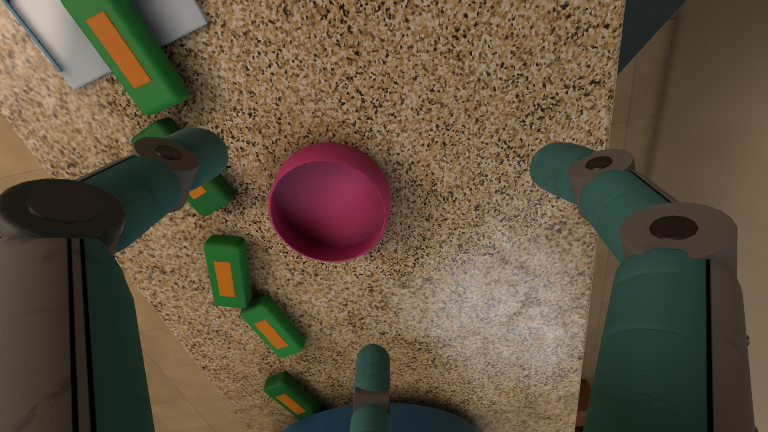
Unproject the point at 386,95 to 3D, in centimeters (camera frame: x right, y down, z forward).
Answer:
(0.3, -15.1, 40.2)

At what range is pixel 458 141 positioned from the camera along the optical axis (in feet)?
1.411

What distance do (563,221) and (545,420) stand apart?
0.546 metres

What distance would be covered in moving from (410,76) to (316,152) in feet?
0.485

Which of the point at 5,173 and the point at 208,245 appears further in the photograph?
the point at 5,173

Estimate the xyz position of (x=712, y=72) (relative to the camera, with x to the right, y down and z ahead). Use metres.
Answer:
(0.927, -0.405, 0.908)

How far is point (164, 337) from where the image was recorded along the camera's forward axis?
5.624 feet

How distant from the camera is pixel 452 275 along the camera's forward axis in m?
0.542

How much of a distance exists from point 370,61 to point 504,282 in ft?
1.331

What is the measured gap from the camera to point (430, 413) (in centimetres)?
66.8

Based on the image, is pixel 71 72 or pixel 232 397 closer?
pixel 71 72

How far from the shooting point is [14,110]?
41.5 centimetres

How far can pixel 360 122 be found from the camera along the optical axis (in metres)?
0.419

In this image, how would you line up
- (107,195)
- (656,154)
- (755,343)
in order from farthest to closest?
(656,154) > (755,343) > (107,195)

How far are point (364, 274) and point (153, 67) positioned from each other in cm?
39.1

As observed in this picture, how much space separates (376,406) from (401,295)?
0.393 m

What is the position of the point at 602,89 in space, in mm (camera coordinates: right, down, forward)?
(269, -156, 397)

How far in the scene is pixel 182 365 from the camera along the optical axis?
1.827m

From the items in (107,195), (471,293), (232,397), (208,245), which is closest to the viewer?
(107,195)

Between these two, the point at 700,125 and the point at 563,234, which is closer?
the point at 563,234

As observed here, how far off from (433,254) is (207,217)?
14.00 inches

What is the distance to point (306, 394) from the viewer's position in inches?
26.85

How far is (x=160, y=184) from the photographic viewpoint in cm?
10.0
